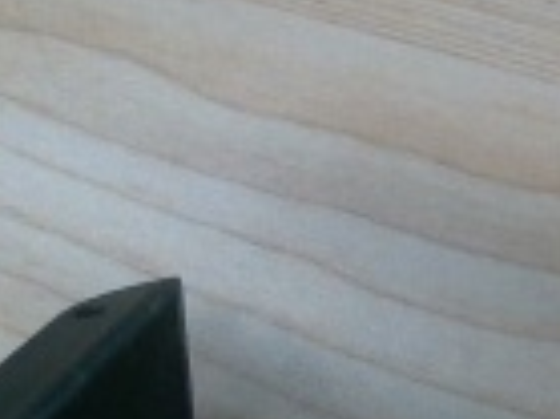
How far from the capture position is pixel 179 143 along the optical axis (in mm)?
129

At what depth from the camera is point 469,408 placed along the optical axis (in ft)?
0.330

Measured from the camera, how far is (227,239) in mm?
119

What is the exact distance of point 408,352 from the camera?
0.106 m

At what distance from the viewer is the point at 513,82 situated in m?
0.125

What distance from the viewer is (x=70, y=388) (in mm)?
72

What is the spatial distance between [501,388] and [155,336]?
42 mm

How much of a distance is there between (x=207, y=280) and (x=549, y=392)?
0.150 ft

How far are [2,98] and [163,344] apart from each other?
65mm

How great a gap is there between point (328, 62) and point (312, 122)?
0.011 meters

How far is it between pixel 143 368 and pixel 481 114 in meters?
0.064

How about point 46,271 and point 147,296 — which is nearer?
point 147,296

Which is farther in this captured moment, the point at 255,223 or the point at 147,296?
the point at 255,223

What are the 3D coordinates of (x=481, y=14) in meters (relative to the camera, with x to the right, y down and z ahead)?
(0.031, -0.030, 0.133)

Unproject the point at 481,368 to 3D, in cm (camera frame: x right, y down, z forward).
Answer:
(2.4, 1.9, 10.3)

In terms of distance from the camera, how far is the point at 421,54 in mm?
131

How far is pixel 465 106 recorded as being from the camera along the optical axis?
0.124 metres

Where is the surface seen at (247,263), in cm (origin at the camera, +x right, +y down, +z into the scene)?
(-0.4, 0.7, 11.6)

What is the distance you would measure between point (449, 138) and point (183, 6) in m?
0.048

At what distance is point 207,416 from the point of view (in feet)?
0.350
